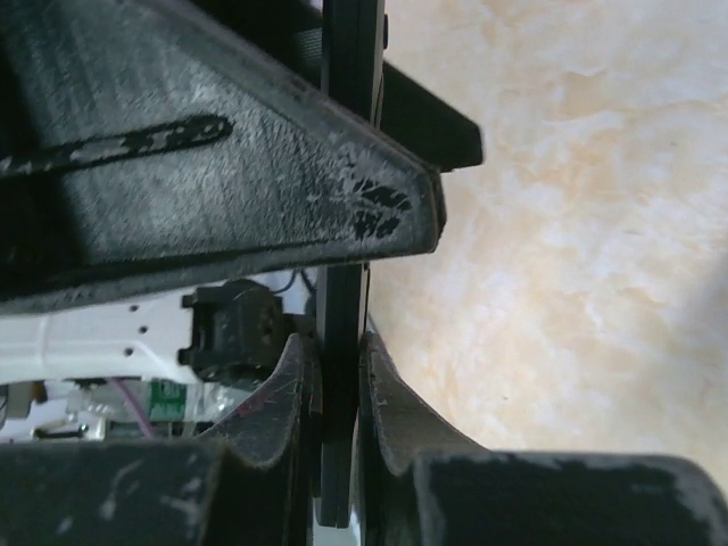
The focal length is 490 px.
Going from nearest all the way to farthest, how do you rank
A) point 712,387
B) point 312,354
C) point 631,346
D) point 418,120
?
point 312,354, point 418,120, point 712,387, point 631,346

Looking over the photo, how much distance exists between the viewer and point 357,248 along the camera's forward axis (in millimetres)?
78

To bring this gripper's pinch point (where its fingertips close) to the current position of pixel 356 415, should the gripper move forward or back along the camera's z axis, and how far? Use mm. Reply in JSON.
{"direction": "back", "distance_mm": 63}

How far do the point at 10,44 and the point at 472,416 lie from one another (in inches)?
12.23

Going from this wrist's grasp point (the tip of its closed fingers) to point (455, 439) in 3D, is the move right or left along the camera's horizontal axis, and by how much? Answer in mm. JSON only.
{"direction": "right", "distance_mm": 20}

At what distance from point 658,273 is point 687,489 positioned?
0.765 ft

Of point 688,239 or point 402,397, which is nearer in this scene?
point 402,397

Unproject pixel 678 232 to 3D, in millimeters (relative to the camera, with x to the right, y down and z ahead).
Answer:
(145, -19, 228)

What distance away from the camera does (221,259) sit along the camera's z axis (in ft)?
0.273

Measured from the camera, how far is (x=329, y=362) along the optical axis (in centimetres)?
11.8

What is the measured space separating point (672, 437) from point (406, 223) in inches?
8.24

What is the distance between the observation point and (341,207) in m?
0.076

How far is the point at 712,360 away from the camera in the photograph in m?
0.209

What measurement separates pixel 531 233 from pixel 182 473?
0.298 m

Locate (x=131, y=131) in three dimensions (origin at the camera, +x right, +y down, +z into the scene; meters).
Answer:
(-0.038, -0.023, 0.078)

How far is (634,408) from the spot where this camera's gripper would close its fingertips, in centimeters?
16.6

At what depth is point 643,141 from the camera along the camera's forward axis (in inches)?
9.82

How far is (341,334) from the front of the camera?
11.7 centimetres

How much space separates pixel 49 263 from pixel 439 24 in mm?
413

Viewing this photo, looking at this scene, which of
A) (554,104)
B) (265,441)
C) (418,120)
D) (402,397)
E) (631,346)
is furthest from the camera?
(554,104)

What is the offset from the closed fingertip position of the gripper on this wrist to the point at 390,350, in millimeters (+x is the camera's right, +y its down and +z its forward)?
(29, 45, 272)

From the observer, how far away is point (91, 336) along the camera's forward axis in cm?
37.3

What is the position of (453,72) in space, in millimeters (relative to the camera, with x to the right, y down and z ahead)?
(72, -161, 397)

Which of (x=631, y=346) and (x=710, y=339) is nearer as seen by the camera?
(x=710, y=339)

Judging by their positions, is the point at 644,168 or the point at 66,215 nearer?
the point at 66,215

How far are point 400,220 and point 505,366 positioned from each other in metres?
0.256

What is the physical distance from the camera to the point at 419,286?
399mm
